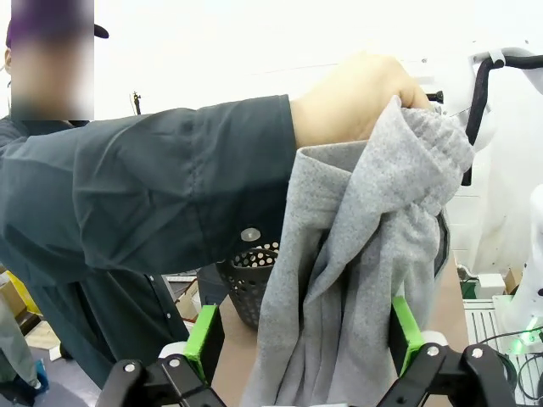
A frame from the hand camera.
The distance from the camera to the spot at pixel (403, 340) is 9.5 centimeters.
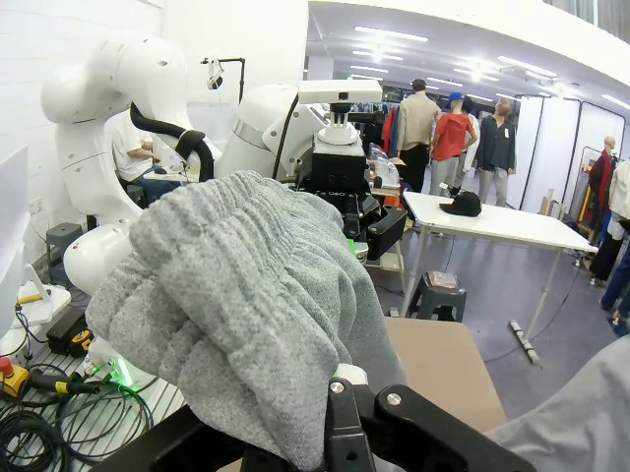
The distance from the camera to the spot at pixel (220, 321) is 7.6 centimeters.
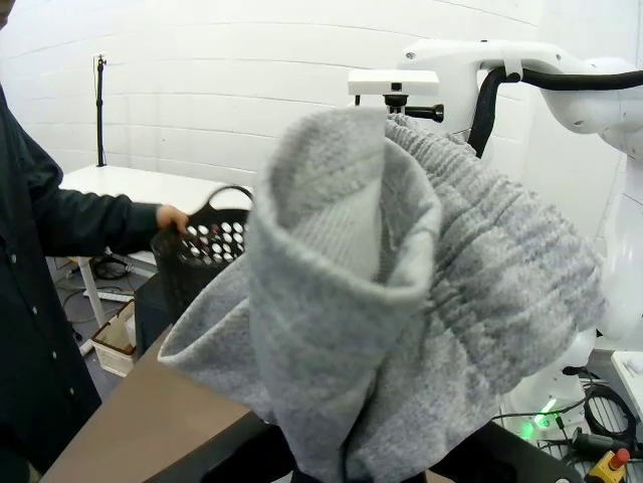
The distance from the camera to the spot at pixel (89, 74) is 171.5 centimeters.
